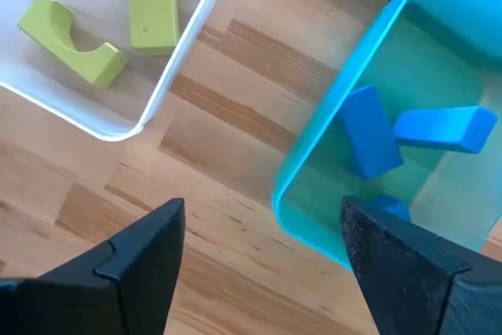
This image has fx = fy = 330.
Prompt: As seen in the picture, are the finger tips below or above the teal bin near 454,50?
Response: In the picture, the finger tips are below the teal bin near 454,50.

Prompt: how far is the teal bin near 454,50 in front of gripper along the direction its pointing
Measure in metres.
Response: Approx. 0.173 metres.

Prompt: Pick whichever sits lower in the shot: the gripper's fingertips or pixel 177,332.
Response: In the shot, pixel 177,332 appears lower than the gripper's fingertips.

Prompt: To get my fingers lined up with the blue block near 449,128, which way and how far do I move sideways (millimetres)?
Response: I'd say 119 millimetres right.

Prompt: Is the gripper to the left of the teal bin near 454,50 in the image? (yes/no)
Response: Yes.

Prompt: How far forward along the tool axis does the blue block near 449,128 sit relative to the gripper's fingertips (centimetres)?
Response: 9.4 centimetres along the approach axis.

